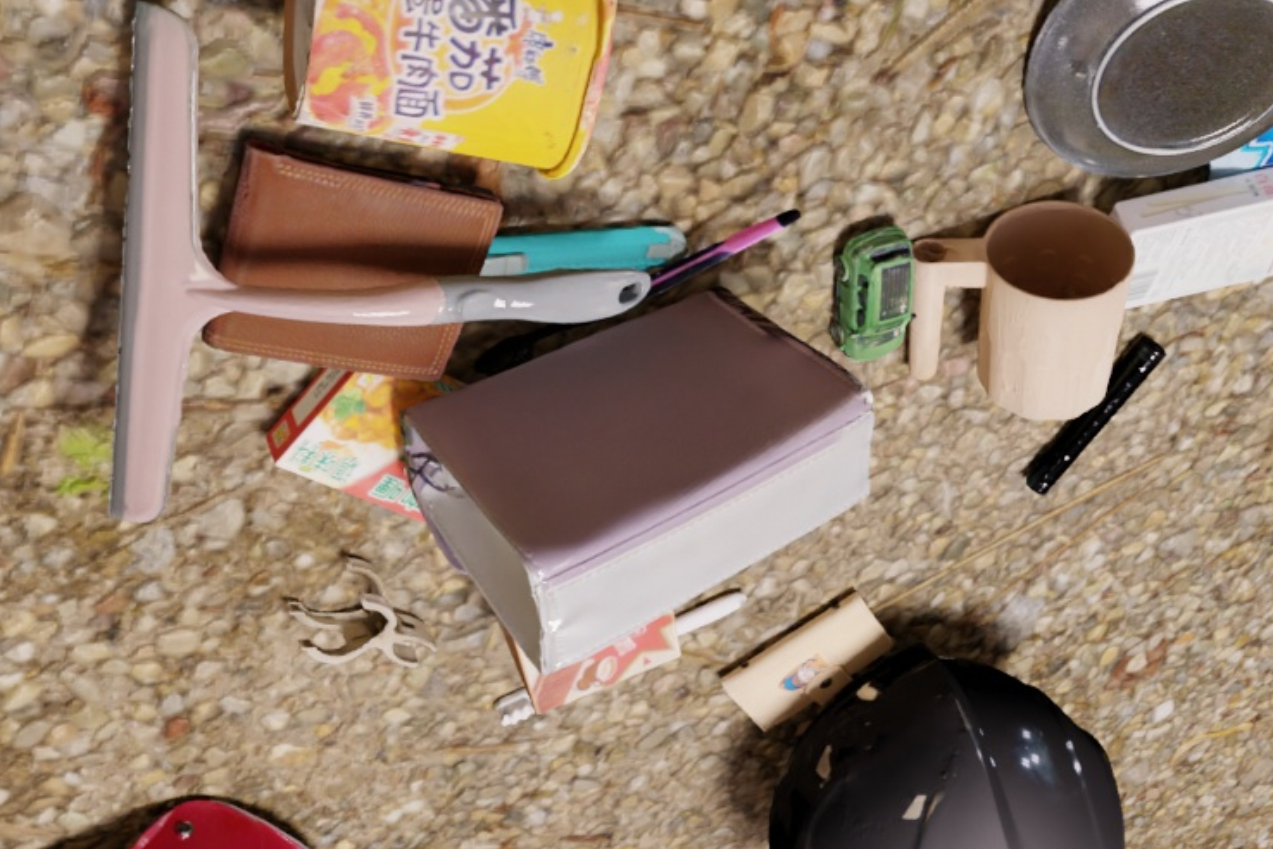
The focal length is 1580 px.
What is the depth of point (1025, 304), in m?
0.881
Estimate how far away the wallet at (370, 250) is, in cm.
73.9
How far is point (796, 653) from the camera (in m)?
1.108
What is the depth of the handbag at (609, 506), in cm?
79.7
